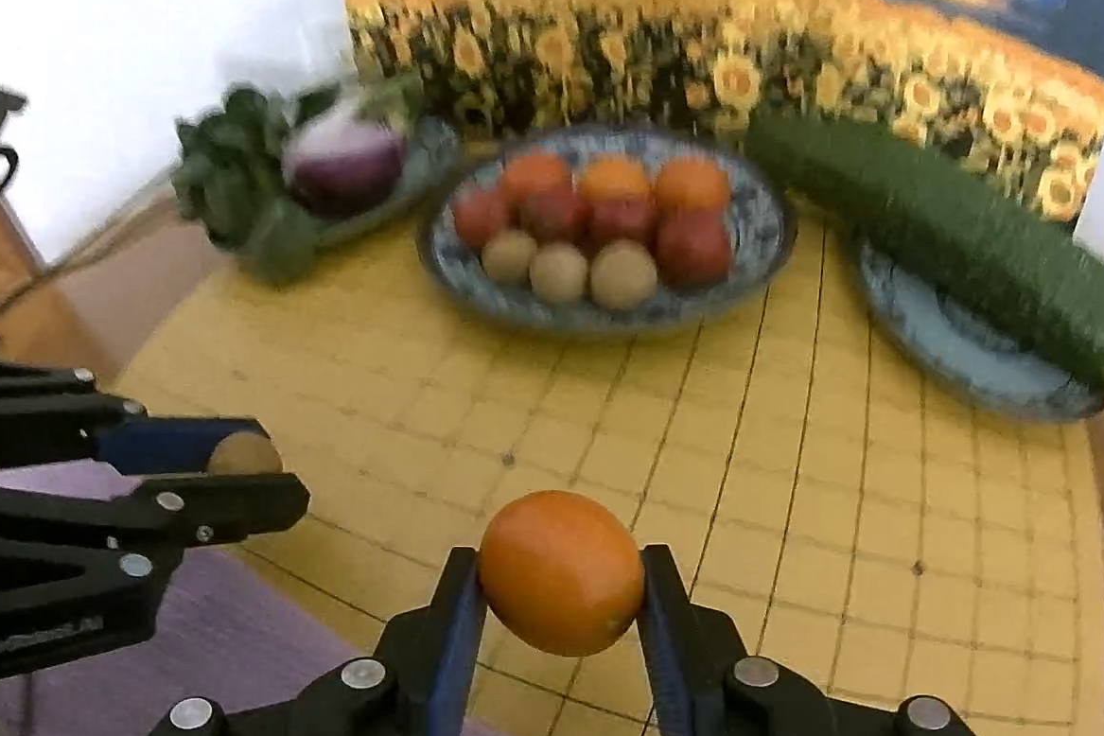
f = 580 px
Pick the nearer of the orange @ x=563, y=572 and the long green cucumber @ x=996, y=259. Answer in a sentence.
Of the orange @ x=563, y=572 and the long green cucumber @ x=996, y=259, the lower depth value goes to the orange.

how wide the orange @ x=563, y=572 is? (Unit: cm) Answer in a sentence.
To fit around the orange @ x=563, y=572, the fingers should spread 3.3 cm.

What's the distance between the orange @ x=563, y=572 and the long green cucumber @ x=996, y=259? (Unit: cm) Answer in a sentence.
The orange @ x=563, y=572 and the long green cucumber @ x=996, y=259 sit about 20.6 cm from each other.

